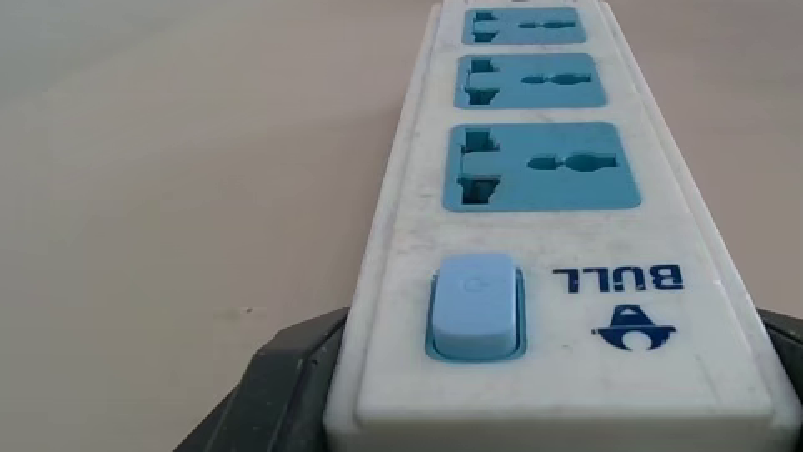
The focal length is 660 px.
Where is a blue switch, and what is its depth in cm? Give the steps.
Position in the image: (477, 297)
Edges: (432, 307), (522, 307)
Apparent size = 522 - 432 = 90 px
True size ≈ 1.1 cm
Depth = focal length × true size / apparent size = 660 × 1.1 / 90 = 8.1 cm
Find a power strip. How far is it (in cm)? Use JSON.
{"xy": [558, 367], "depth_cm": 7.8}
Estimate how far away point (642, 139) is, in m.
0.126
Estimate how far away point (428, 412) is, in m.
0.074
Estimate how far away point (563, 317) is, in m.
0.085
